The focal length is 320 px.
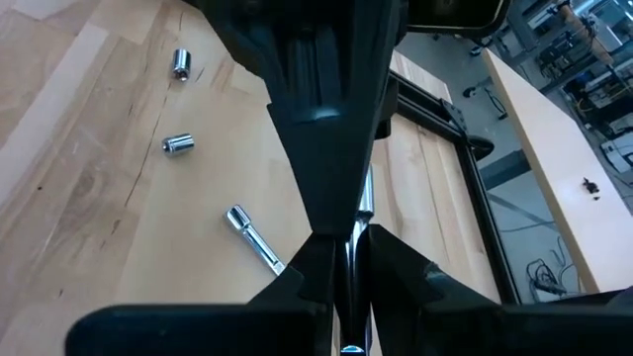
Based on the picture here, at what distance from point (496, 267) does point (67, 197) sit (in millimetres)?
498

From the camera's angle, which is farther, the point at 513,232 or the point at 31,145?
the point at 513,232

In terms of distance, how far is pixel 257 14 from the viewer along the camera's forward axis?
93 mm

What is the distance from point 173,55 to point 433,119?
40.6 centimetres

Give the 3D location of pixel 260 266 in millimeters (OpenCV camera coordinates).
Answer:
(-47, 71, 261)

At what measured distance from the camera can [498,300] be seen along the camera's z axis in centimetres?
43.1

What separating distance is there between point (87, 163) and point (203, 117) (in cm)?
10.4

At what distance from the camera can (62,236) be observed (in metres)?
0.196

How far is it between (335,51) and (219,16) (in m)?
0.036

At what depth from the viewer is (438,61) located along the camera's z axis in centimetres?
315.6

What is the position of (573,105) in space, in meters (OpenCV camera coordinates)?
(3.646, -1.070, 4.519)

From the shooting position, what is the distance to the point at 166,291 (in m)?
0.215

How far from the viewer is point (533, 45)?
286.7 cm

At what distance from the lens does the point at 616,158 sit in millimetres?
4154

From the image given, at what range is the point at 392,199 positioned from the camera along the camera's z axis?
0.402 meters

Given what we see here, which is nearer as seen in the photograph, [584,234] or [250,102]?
[250,102]

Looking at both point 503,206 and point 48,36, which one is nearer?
point 48,36

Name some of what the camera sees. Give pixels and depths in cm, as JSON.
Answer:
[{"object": "thin metal rod", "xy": [363, 207], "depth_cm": 10.2}]
